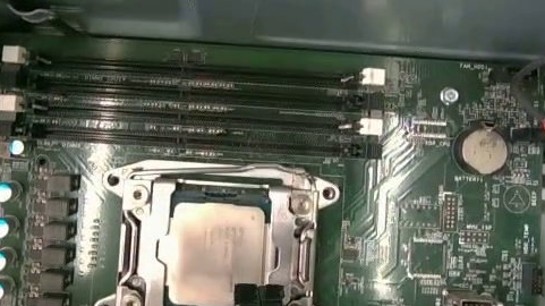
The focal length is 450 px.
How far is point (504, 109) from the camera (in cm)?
20.0
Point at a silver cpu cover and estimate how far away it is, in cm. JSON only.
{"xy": [141, 246], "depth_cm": 18.9}
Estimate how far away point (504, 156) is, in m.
0.193
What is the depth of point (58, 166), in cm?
19.6
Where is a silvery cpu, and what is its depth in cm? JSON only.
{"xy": [215, 246], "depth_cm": 18.7}
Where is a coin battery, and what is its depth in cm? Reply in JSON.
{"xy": [482, 150], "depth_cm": 19.3}
